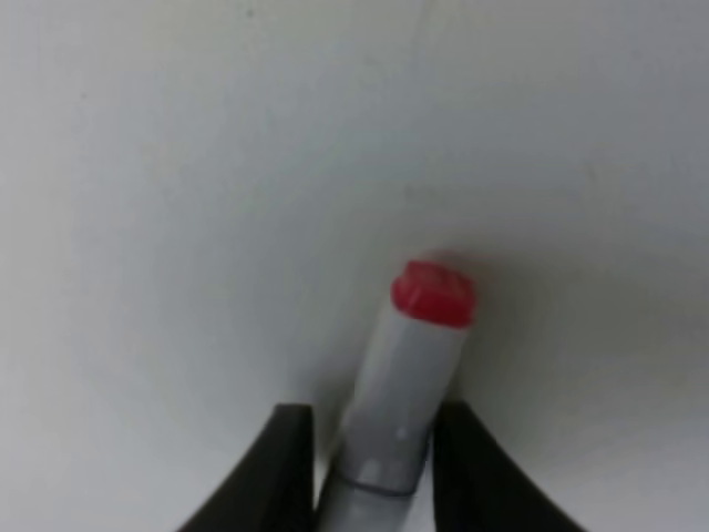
what is distance of pixel 168,23 to the camera Around 102 millimetres.
whats closer to the camera pixel 526,417 or the marker located at 415,367 The marker located at 415,367.
Find the depth of pixel 516,54. Around 99 millimetres.
Distance of pixel 494,451 from camera < 50 millimetres? Answer yes or no. No.
What's the camera depth reading for pixel 270,200? Around 110 millimetres.
pixel 67,371 further from lens than pixel 253,61
Answer yes or no. Yes.
Find the distance between the marker located at 415,367 and pixel 253,61. Around 52 millimetres.
Please compute the straight-line distance between pixel 270,200 and pixel 494,451. Around 52 millimetres.
